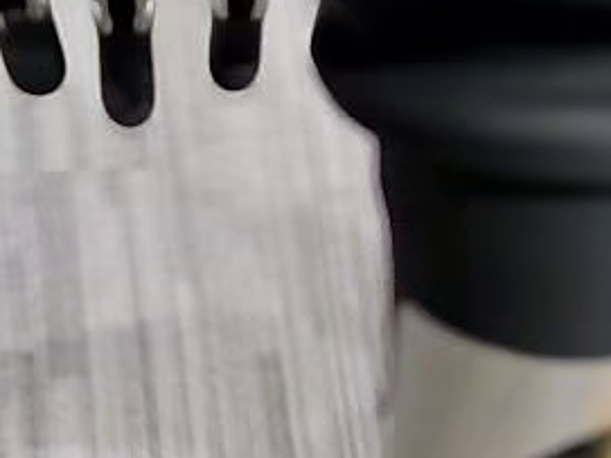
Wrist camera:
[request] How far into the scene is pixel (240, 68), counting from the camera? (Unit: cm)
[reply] ~15.7 cm.
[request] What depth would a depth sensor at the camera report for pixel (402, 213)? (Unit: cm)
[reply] ~10.8 cm.
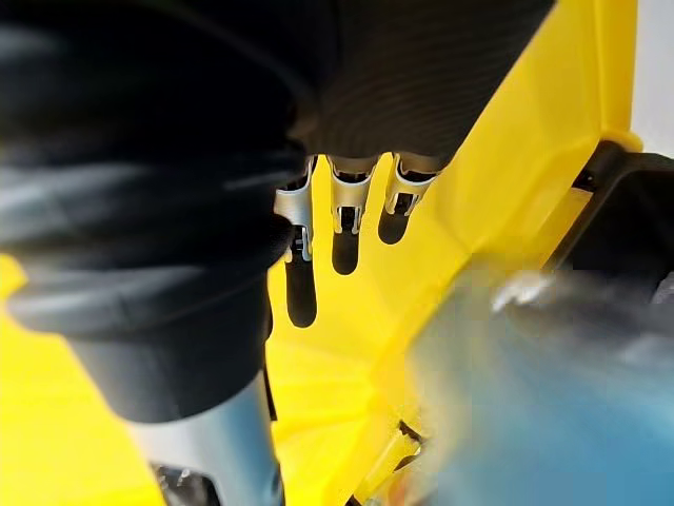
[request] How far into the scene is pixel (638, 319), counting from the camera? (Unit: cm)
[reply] ~18.9 cm.
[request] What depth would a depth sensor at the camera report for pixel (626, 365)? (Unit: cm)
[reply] ~15.6 cm.
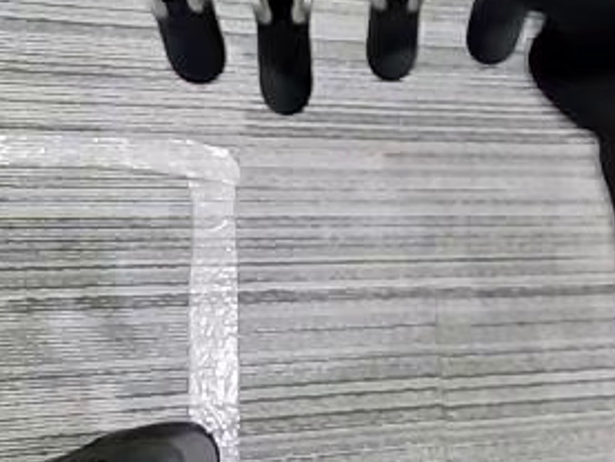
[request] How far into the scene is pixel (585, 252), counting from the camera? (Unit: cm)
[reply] ~65.6 cm.
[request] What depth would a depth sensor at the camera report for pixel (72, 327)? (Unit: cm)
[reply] ~56.2 cm.
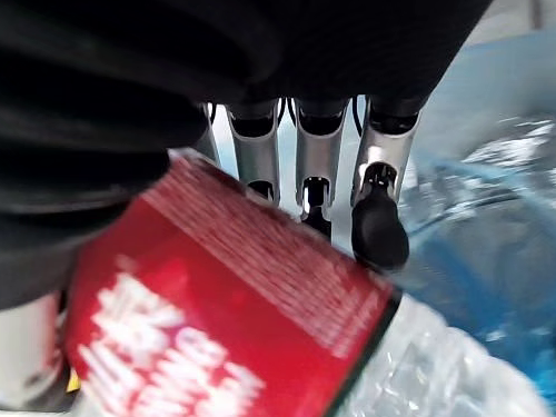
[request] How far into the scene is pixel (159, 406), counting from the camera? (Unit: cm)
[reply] ~8.0 cm.
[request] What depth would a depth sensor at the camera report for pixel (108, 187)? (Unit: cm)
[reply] ~5.5 cm.
